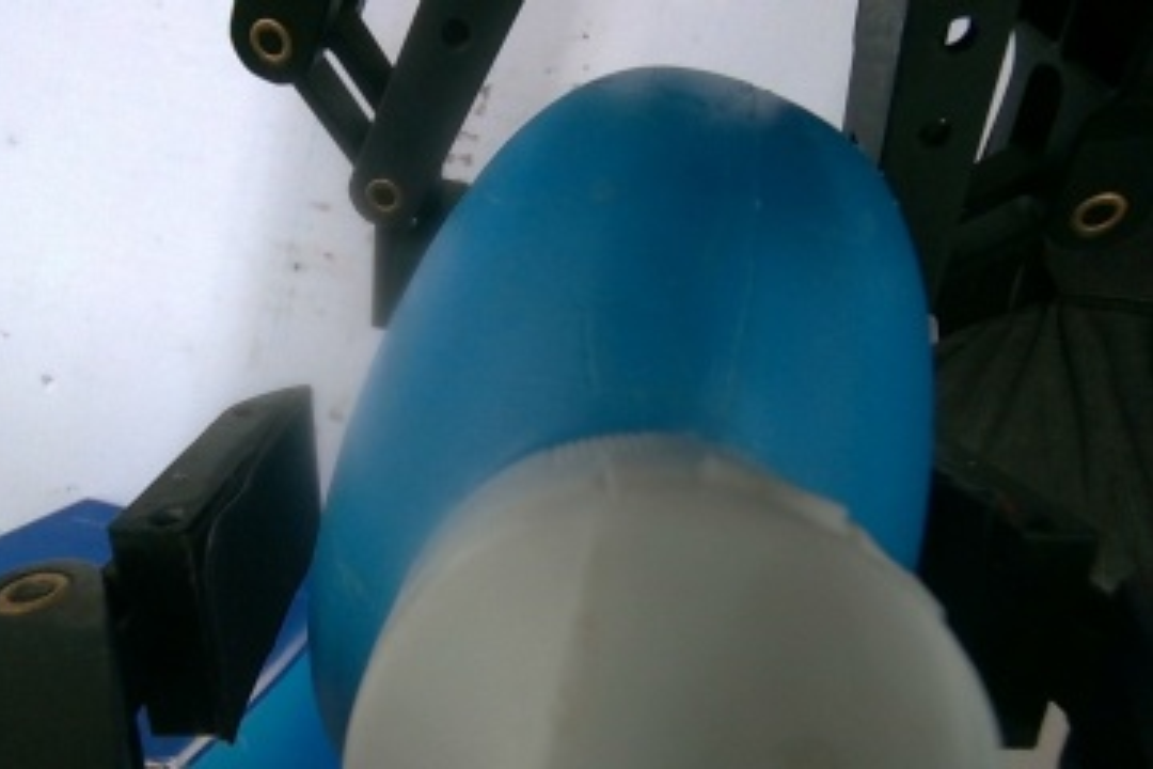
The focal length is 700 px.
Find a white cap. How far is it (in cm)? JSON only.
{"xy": [654, 616], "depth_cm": 5.2}
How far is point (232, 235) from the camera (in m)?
0.344
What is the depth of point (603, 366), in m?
0.067
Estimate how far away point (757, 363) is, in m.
0.066
